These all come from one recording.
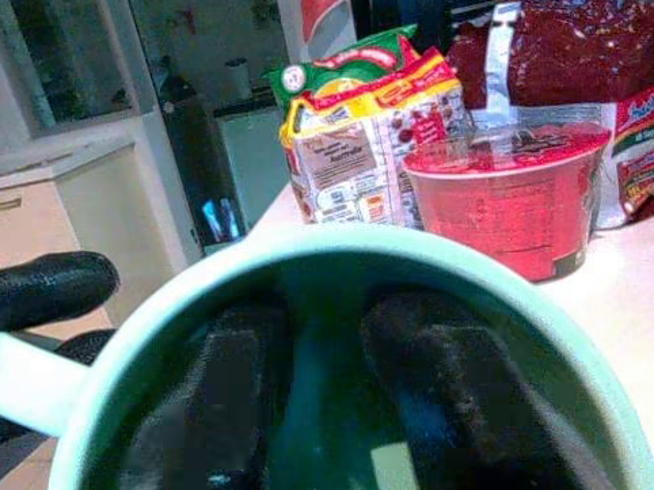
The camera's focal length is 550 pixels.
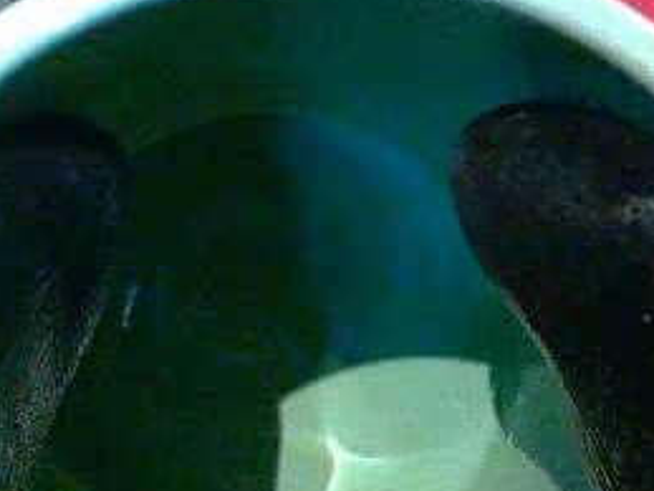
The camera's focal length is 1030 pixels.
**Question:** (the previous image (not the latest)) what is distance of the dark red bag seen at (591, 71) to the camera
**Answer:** 0.397 metres

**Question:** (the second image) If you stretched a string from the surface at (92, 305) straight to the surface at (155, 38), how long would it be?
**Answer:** 0.026 metres

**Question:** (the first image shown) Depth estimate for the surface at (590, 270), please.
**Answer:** 0.374 metres

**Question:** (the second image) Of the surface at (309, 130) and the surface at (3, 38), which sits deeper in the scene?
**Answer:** The surface at (309, 130)

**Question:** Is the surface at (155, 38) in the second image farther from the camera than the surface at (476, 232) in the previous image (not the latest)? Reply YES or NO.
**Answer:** NO

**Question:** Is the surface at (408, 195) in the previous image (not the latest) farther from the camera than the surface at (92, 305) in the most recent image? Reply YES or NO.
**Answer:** YES

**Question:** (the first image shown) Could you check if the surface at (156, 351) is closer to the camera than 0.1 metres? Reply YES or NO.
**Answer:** YES

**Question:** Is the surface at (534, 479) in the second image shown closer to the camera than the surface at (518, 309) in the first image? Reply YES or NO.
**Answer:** NO

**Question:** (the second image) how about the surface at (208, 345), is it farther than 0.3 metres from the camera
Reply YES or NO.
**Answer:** NO

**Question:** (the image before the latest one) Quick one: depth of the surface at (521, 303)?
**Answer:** 0.083 metres

